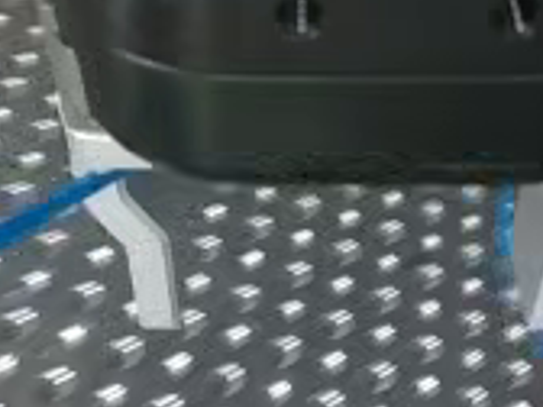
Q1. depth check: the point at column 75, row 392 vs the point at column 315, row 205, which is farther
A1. the point at column 315, row 205

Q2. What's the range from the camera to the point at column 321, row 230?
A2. 305 mm

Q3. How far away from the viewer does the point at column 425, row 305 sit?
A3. 296 mm

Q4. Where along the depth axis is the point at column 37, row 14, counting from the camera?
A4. 336 mm

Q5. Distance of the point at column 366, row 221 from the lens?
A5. 313 mm

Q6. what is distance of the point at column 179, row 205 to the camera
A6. 296 mm

